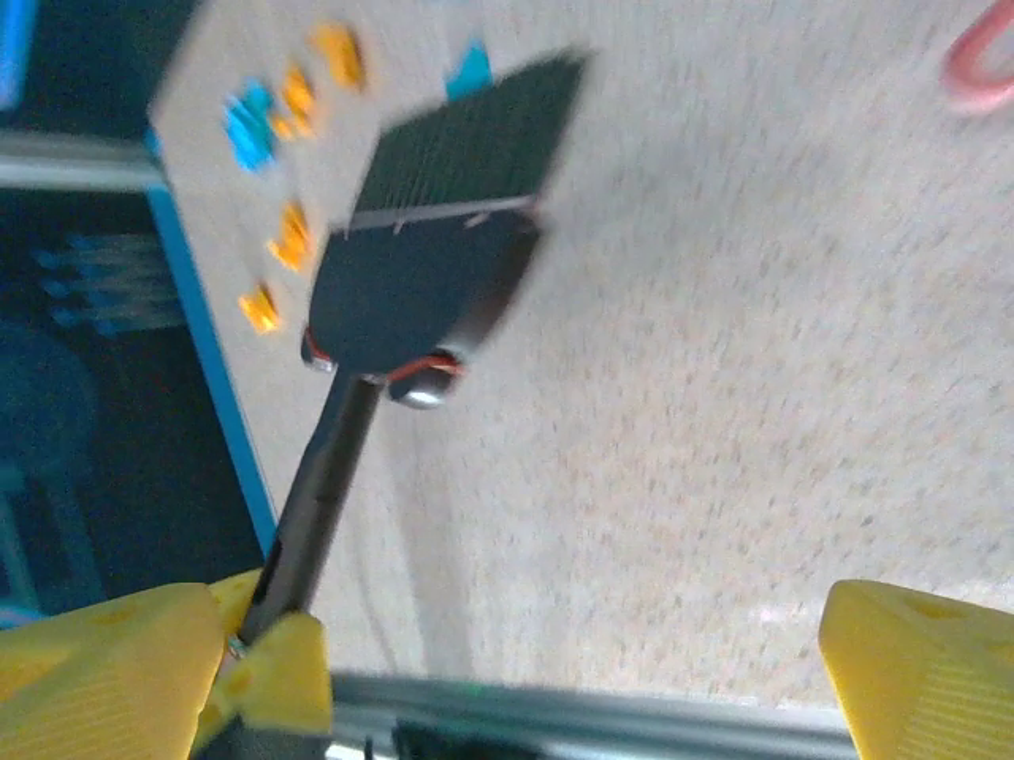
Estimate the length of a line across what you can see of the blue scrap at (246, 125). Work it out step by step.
Actual size ≈ 3.9 cm
Edge pixels: (225, 126), (268, 124)
Size in pixels = √((268 - 225)² + (126 - 124)²) = 43 px
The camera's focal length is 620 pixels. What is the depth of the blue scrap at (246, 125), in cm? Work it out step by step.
Depth = focal length × actual size / size in pixels = 620 × 3.9 / 43 = 56.2 cm
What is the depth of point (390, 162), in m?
0.259
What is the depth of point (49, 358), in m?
0.705
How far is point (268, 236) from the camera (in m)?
0.618
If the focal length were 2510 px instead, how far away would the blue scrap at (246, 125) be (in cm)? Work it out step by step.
Depth = focal length × actual size / size in pixels = 2510 × 3.9 / 43 = 227.7 cm
